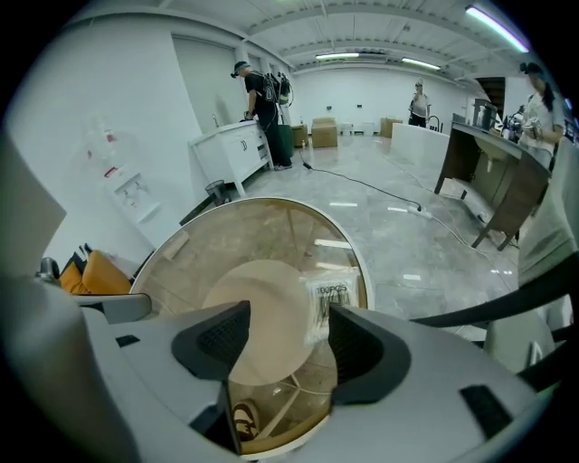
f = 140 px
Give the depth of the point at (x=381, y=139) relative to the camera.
121.1 inches
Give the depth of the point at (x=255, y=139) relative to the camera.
63.6 inches
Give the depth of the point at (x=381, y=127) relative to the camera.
135.8 inches
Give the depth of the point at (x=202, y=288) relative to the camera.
19.2 inches
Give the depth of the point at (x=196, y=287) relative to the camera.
18.6 inches
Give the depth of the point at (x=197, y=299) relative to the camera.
18.4 inches
